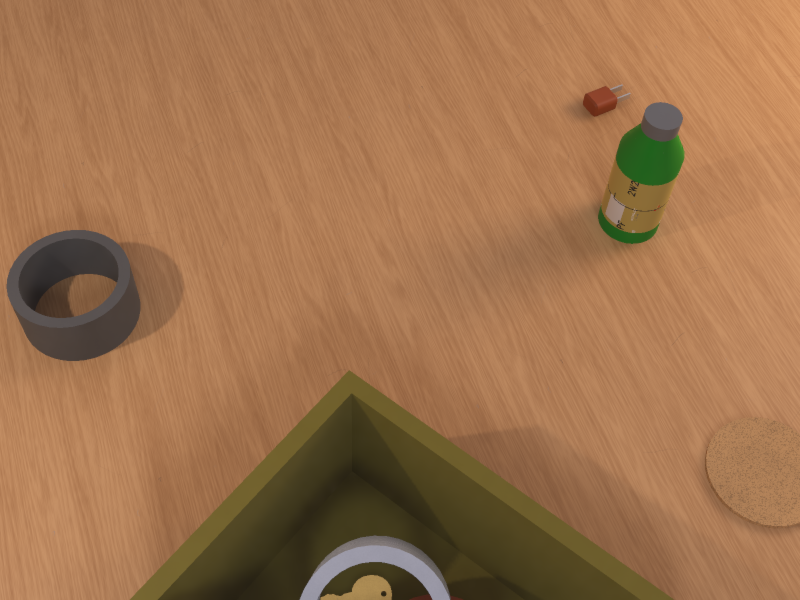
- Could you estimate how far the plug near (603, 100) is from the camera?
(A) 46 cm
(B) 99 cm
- B
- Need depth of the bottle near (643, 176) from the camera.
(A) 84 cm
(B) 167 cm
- A
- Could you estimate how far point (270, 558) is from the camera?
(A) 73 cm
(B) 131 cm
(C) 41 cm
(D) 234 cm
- A
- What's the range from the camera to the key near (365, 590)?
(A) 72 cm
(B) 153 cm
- A
